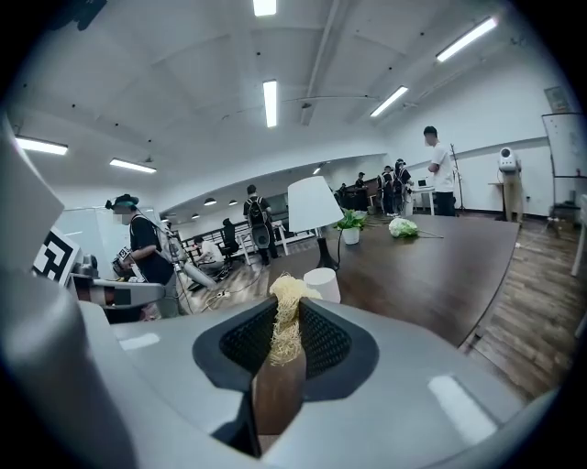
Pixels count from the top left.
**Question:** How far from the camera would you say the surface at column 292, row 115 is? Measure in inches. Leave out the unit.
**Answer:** 118.0

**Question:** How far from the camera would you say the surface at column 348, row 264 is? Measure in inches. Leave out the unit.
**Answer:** 21.2

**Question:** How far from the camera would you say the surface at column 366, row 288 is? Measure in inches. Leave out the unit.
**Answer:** 14.2

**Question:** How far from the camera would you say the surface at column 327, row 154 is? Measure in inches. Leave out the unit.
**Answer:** 144.9

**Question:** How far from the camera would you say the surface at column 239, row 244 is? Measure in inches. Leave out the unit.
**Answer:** 139.1

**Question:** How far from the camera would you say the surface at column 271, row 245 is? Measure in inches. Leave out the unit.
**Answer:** 109.0

